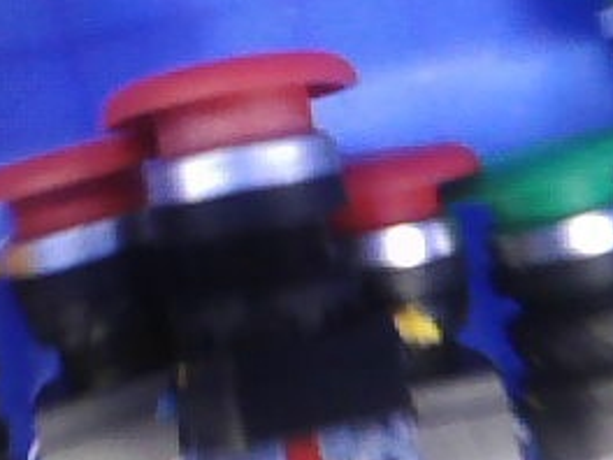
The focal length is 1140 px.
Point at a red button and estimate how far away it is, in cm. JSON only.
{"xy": [235, 101], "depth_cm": 15.9}
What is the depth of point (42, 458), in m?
0.177
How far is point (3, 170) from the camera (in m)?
0.175
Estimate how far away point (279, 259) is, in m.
0.158
